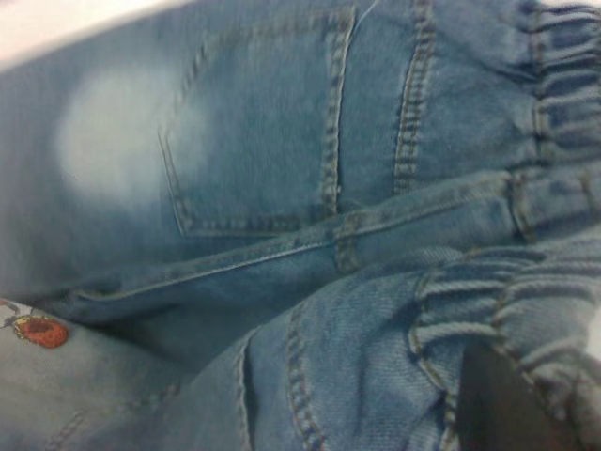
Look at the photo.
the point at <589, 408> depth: 9.7 cm
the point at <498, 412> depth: 9.6 cm
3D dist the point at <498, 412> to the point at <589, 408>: 1.6 cm
